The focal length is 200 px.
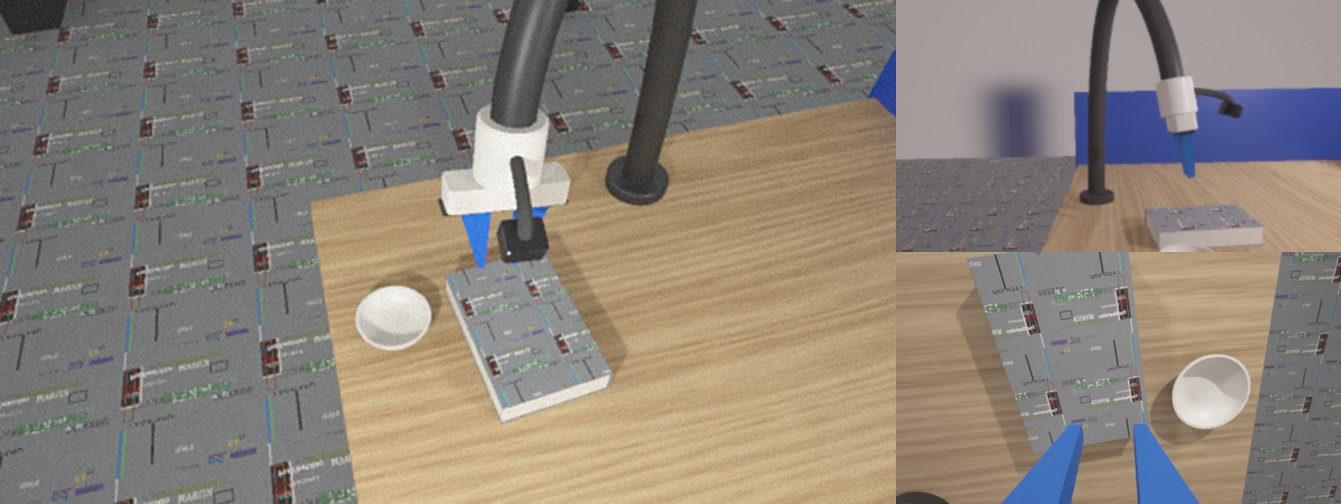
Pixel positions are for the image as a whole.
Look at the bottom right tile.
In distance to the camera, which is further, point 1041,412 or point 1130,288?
point 1041,412

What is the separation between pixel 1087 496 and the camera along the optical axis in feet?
0.97

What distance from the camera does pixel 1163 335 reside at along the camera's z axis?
233mm

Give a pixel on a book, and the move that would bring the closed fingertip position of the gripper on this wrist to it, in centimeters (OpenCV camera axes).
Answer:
(1066, 341), offset (-4.3, -6.8, 6.8)

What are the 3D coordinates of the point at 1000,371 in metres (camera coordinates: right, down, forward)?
(-0.135, -0.008, 0.231)

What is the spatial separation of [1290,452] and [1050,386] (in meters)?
1.42

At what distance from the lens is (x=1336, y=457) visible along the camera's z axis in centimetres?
115.6

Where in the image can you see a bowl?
(1210, 391)

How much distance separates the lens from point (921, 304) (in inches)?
8.07

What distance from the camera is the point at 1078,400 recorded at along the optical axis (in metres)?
0.21

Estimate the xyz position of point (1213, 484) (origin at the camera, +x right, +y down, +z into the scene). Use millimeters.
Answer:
(144, 161, 307)

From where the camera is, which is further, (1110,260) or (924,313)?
(924,313)

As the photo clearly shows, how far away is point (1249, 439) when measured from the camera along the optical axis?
0.940 feet

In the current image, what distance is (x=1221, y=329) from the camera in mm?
236

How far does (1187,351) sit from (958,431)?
0.30 metres

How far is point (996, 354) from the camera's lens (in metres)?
0.23

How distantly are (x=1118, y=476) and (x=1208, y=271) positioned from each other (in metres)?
0.28

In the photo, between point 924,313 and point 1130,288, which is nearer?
point 1130,288

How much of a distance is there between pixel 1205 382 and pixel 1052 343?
0.18 metres
